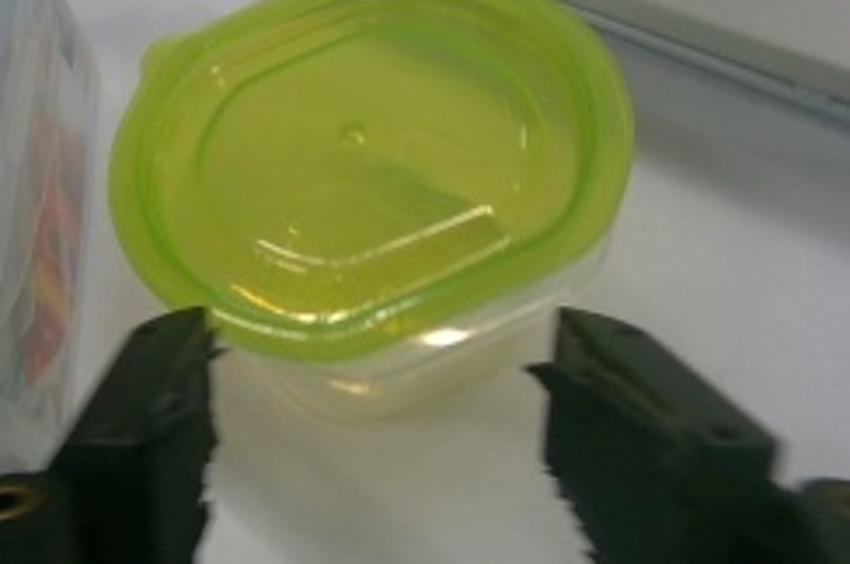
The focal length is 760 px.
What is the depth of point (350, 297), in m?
0.143
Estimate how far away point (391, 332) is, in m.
0.137
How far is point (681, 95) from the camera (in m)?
0.220
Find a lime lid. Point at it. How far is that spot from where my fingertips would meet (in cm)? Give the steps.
Where the fingertips would meet: at (375, 367), depth ≈ 11.2 cm
Lime lid: at (374, 151), depth ≈ 16.1 cm
Ahead = object depth - fingertip depth = 16.1 - 11.2 = 4.9 cm
Right of the fingertips ≈ 0.4 cm
Down from the fingertips ≈ -4.3 cm
Straight-line distance = √(ahead² + right² + down²) = √(4.9² + 0.4² + (-4.3)²) = 6.5 cm
